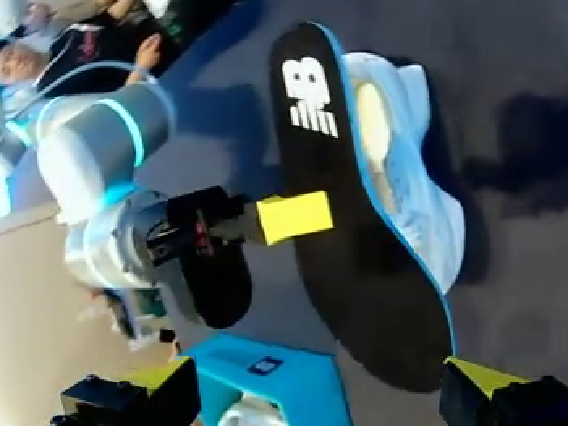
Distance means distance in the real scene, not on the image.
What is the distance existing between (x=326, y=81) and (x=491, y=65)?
0.236 meters

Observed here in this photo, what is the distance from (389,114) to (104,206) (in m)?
0.312

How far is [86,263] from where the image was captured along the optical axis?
1.110ft

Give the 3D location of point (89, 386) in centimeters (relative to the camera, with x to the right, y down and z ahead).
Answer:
(-5.3, 4.4, 7.1)

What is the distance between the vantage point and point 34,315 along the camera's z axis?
1.749 metres

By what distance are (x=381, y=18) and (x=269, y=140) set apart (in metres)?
0.260

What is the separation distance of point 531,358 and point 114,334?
2505mm

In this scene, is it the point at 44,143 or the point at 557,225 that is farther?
the point at 44,143

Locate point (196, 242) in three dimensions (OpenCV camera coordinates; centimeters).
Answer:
(-6.2, 2.0, 23.7)

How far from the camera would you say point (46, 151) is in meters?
0.308

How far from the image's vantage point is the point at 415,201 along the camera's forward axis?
0.313 meters

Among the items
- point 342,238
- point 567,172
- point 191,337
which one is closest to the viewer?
point 342,238

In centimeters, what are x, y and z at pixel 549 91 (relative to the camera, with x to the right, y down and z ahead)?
(26.4, -13.1, 25.5)

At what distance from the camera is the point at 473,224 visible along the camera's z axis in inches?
13.67

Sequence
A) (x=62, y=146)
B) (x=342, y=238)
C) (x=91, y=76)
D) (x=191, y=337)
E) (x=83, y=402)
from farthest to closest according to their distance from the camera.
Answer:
(x=91, y=76) > (x=191, y=337) > (x=62, y=146) > (x=342, y=238) > (x=83, y=402)

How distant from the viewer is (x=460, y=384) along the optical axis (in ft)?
0.266

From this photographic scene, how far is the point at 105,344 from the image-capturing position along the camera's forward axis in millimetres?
2112

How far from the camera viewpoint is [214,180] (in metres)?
0.677

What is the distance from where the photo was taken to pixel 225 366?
0.613 m

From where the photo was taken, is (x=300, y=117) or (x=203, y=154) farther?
(x=203, y=154)

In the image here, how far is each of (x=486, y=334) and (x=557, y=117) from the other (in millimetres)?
275

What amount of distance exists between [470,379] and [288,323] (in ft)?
1.847

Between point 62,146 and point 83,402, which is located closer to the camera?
point 83,402
